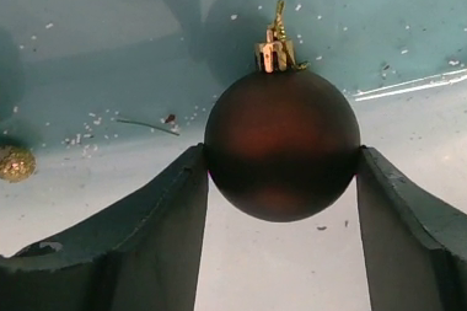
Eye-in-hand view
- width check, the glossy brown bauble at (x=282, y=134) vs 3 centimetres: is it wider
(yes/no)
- Yes.
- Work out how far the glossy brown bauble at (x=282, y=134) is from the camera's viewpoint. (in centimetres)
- The glossy brown bauble at (x=282, y=134) lies at roughly 12.7 centimetres from the camera.
